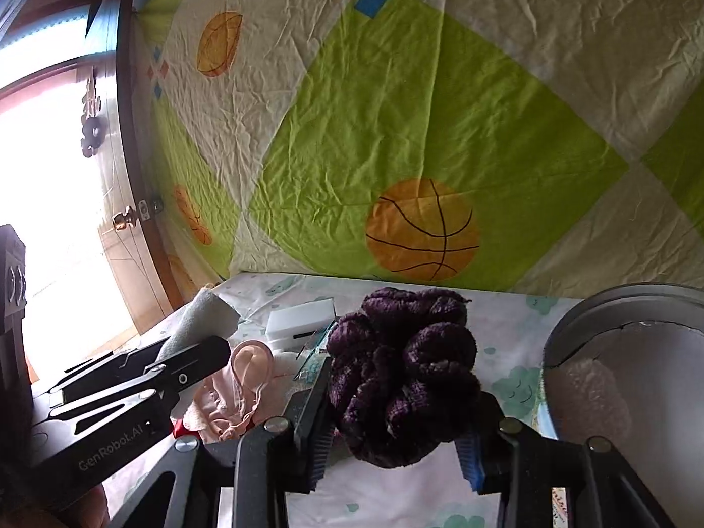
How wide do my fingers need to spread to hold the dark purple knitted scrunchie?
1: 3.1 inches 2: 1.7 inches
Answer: 2
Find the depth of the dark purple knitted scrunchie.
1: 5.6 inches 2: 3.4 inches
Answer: 2
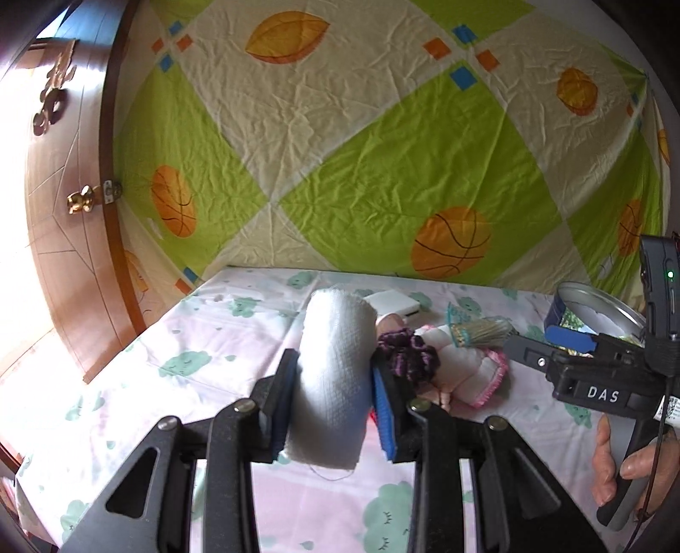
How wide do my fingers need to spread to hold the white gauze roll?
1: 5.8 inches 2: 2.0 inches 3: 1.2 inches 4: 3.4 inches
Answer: 3
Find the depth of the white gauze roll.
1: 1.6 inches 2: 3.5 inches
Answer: 2
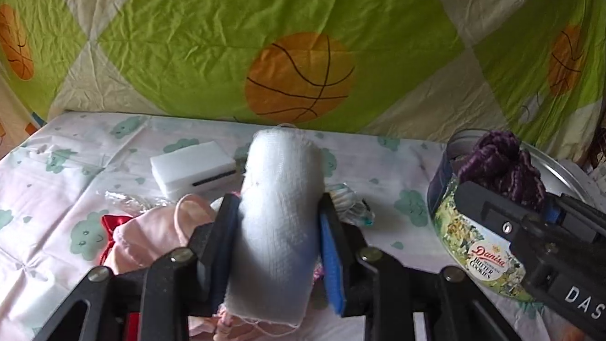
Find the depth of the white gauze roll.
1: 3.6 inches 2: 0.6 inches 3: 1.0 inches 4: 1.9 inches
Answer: 1
